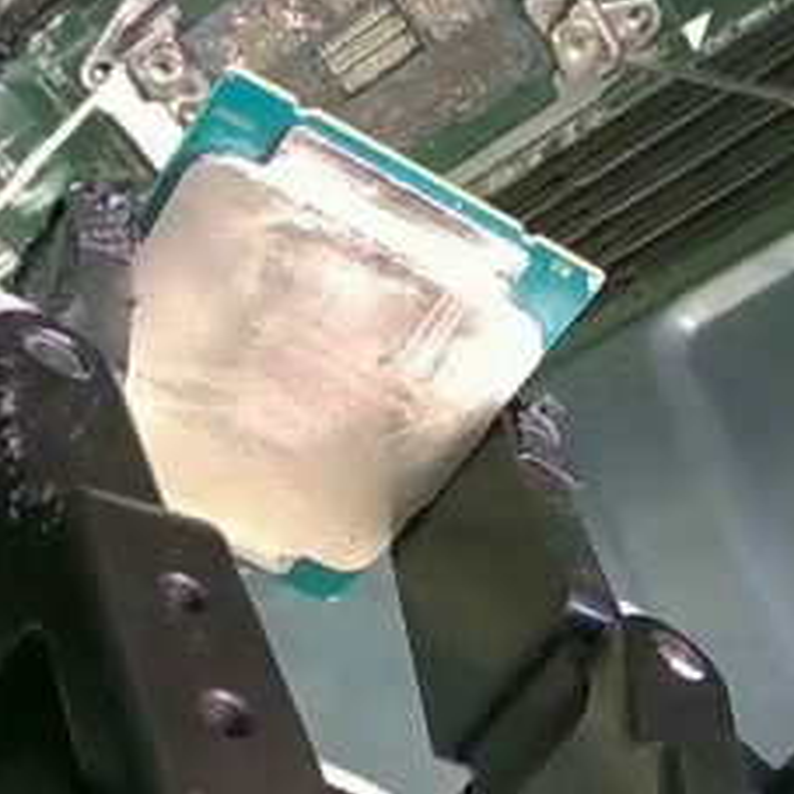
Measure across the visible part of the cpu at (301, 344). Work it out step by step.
Physical size: about 4.1 cm
Edges: (136, 250), (474, 442)
Apparent size = sqrt((474 - 136)^2 + (442 - 250)^2) = 389 px
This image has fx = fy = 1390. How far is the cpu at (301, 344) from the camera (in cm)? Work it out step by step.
Distance from the camera = focal length * physical size / apparent size = 1390 * 4.1 / 389 = 14.7 cm
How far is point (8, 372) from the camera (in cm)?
10.8
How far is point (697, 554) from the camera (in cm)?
26.2
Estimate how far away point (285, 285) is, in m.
0.139
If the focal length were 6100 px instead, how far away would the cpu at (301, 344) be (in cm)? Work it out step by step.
Distance from the camera = focal length * physical size / apparent size = 6100 * 4.1 / 389 = 64.3 cm
